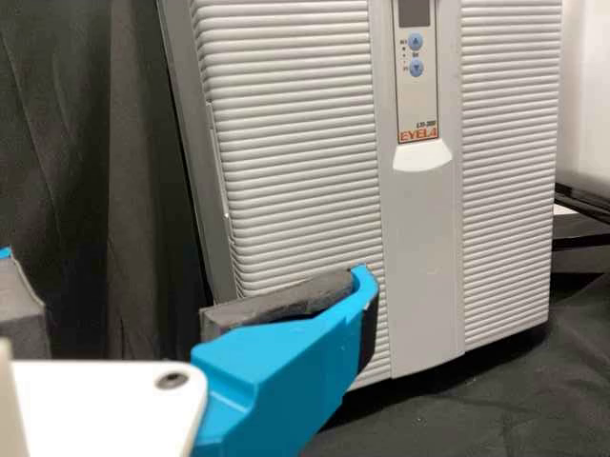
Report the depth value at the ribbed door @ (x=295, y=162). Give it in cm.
31.2 centimetres
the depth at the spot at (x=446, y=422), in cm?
37.7 centimetres
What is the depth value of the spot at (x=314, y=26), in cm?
29.6 centimetres
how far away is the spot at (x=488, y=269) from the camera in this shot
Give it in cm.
39.2 centimetres
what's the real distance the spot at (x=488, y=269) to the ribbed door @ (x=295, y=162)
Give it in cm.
21.0 centimetres
